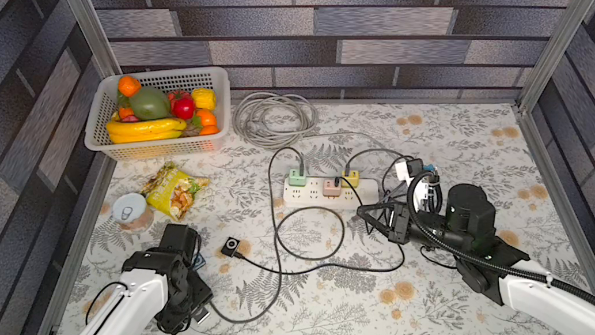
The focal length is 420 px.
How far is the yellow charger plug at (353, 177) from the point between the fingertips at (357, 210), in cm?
21.6
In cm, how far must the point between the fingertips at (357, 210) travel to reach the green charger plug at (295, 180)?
25.1
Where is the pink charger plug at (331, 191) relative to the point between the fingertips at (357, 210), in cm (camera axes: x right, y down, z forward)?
-3.6, -0.8, 21.5
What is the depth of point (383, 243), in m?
0.957
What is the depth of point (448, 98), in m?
1.275
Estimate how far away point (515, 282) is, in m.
0.570
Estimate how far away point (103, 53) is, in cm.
110.5
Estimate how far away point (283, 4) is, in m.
1.043
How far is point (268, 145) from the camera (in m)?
1.121
